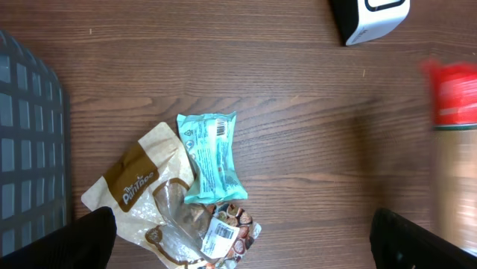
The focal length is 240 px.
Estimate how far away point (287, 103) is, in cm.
38.3
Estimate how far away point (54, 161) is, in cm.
28.1
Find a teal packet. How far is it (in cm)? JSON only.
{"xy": [206, 130], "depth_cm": 33.5}
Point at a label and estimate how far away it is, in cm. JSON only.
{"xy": [220, 236], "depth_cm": 30.5}
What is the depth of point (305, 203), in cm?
37.6
